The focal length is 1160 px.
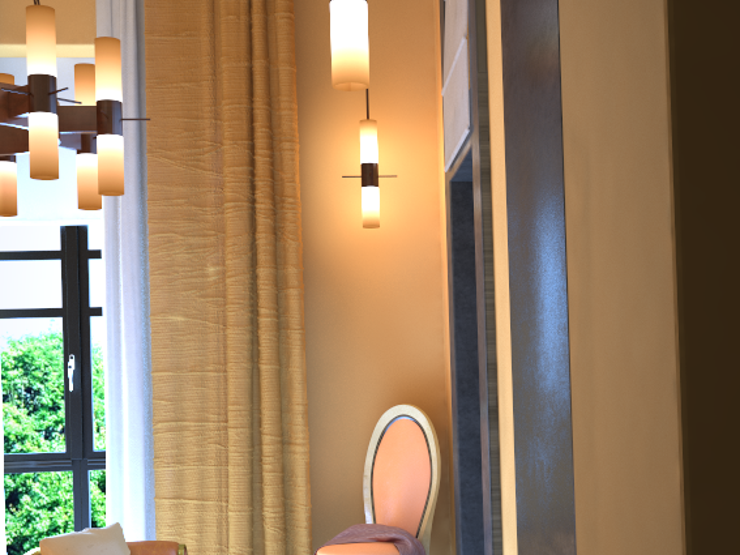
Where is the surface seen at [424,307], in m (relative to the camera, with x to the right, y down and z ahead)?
(0.28, 0.16, 6.00)

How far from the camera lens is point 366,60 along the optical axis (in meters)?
2.75

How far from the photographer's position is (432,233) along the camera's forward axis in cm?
603

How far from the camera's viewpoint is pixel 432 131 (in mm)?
6077

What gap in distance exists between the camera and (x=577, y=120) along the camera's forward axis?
5.43 feet

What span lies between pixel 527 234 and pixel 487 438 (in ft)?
6.99

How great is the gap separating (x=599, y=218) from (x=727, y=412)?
418 mm

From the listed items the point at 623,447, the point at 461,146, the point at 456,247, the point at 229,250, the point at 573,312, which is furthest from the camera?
the point at 229,250

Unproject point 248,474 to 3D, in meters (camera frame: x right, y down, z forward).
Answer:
(-0.59, 0.96, 5.69)

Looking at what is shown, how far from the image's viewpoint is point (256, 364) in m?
5.81

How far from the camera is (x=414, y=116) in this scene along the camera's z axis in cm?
608

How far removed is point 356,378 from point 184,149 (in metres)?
1.42

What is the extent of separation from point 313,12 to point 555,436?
181 inches

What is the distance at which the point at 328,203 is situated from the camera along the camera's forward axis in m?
6.03

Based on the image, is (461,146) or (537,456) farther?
(461,146)

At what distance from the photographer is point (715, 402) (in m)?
1.18

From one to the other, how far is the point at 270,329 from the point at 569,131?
4134 mm

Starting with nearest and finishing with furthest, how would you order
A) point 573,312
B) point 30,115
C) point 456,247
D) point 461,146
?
point 573,312, point 30,115, point 461,146, point 456,247

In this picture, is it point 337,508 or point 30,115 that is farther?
point 337,508

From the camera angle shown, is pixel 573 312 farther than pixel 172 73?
No

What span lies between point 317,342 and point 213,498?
0.93 metres

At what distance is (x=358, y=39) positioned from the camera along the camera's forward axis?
2.74 m

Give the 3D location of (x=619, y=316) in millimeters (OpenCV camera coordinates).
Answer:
(312, 48, 1428)
